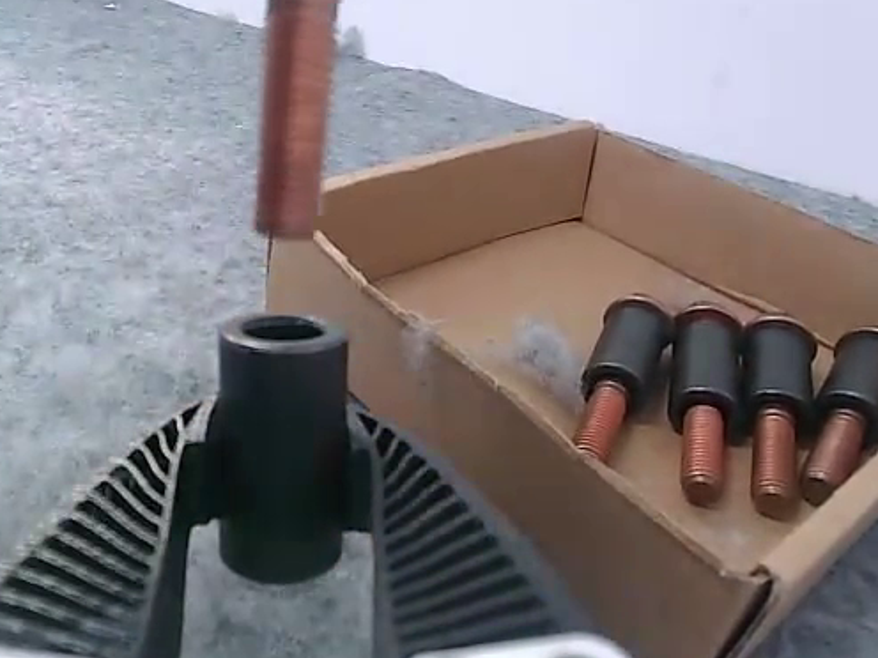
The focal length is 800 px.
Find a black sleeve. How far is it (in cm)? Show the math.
Pixel: (282, 437)
Edges: (282, 315), (282, 582)
Apparent size = 582 - 315 = 267 px
True size ≈ 3.8 cm
Distance = focal length · true size / apparent size = 800 · 3.8 / 267 = 11.4 cm
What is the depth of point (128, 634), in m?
0.077
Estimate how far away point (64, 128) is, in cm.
37.0
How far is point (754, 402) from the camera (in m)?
0.213
